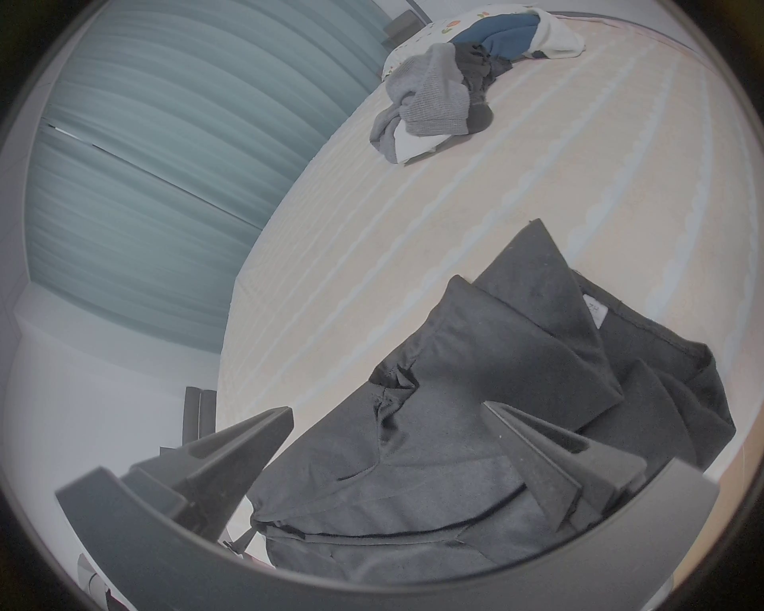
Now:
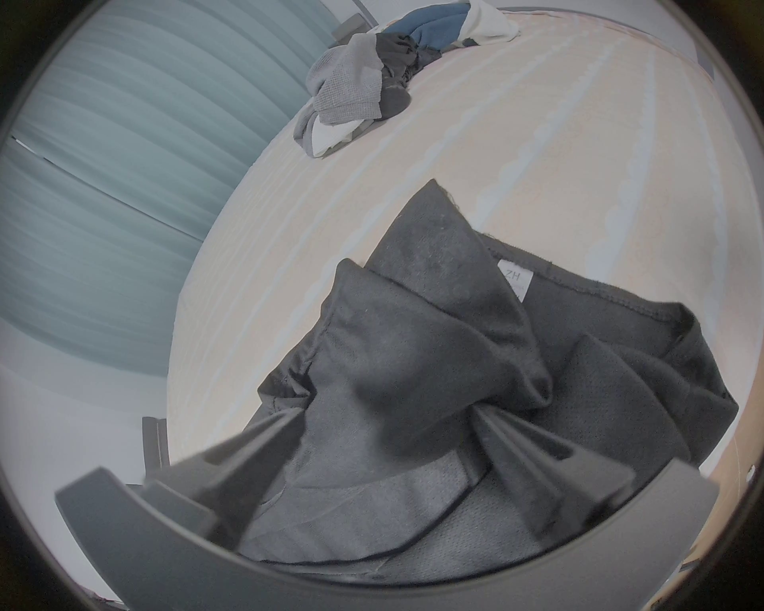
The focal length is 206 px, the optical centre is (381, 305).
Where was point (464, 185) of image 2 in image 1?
[556, 221]
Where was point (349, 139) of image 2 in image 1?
[433, 150]
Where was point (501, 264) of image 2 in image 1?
[586, 298]
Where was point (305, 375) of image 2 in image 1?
[408, 370]
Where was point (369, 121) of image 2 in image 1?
[456, 136]
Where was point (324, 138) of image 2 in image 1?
[410, 148]
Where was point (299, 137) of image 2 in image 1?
[375, 140]
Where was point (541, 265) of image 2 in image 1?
[613, 302]
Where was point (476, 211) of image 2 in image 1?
[567, 248]
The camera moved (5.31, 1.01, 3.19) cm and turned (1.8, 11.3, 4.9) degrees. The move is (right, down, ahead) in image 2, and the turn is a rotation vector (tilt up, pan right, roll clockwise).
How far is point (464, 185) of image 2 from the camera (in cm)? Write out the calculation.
Same point in image 1: (556, 221)
Lens distortion: too large to triangulate
Depth ≈ 13.4 cm
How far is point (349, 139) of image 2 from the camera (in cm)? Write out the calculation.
Same point in image 1: (433, 150)
Lens distortion: too large to triangulate
Depth ≈ 24.9 cm
